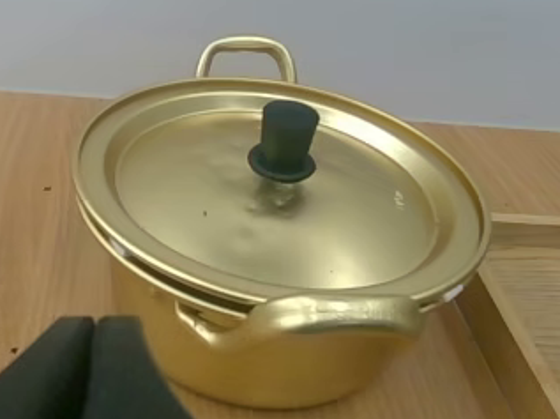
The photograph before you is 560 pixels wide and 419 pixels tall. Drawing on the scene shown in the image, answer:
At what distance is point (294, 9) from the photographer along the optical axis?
0.462 metres

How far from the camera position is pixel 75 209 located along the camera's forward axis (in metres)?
0.369

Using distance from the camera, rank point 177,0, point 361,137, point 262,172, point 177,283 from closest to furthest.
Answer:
point 177,283 < point 262,172 < point 361,137 < point 177,0

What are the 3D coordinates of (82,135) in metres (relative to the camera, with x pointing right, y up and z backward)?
(-0.085, 0.032, -0.286)

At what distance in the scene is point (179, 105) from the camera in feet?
1.085

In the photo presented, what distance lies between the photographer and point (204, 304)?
22.4cm

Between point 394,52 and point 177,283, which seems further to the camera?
point 394,52

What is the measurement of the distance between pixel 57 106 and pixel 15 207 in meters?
0.122

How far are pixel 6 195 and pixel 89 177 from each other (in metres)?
0.132

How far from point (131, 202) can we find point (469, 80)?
331 mm

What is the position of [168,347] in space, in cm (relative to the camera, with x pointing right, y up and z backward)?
(-4.3, -5.3, -26.3)

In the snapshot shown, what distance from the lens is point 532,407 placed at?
0.293 meters

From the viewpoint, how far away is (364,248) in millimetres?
260

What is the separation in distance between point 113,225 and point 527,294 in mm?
223

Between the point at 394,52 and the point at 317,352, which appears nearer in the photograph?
the point at 317,352

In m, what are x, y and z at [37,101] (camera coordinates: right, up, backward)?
(-0.169, 0.076, -0.463)

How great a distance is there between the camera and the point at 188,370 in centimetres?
26.7

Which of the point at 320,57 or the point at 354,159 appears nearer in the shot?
the point at 354,159

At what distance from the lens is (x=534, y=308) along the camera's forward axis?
355 millimetres

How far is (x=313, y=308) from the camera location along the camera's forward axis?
0.203 meters

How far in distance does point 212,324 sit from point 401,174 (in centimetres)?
12.6

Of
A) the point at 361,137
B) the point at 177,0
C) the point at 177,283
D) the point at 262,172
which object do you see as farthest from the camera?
the point at 177,0
